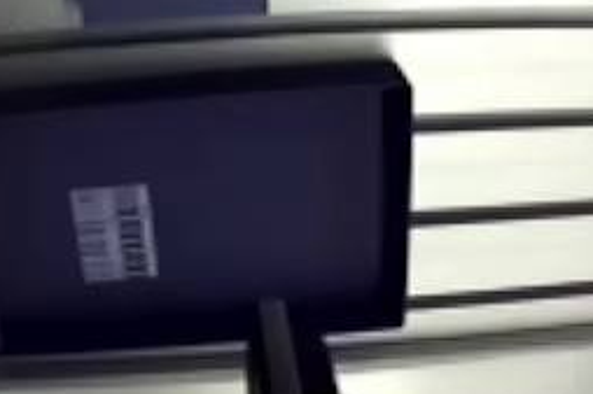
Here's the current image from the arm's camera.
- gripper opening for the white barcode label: 36 millimetres
